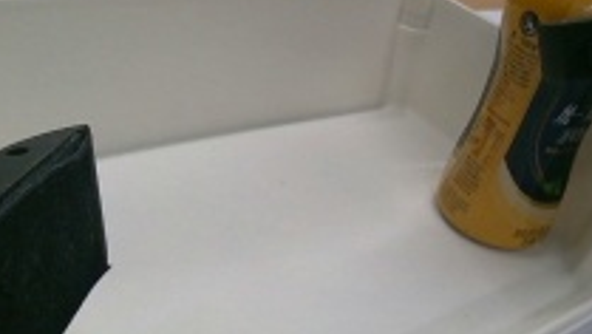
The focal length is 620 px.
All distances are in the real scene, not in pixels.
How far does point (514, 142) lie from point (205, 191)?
147mm

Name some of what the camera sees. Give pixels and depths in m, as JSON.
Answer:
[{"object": "bottle", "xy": [542, 100], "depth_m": 0.252}]

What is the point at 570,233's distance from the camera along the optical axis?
305 mm

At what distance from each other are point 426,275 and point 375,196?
58mm

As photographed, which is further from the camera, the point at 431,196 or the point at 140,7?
the point at 431,196

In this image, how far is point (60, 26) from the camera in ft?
0.897

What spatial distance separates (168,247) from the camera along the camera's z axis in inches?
10.63

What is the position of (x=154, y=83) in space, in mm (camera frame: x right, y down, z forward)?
(-70, -42, 310)

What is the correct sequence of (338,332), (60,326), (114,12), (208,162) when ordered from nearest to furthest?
(60,326), (338,332), (114,12), (208,162)

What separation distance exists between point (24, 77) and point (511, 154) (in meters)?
0.218

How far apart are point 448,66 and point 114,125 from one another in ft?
0.639

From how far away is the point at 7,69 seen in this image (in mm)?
269

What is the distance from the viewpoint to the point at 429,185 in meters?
0.334

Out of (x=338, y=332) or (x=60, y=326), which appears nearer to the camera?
(x=60, y=326)

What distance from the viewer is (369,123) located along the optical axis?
38.2 cm

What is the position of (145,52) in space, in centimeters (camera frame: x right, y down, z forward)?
(-7.2, -5.6, 29.9)

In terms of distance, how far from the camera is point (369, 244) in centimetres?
29.0

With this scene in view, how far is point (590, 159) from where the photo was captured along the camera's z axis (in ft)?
0.968
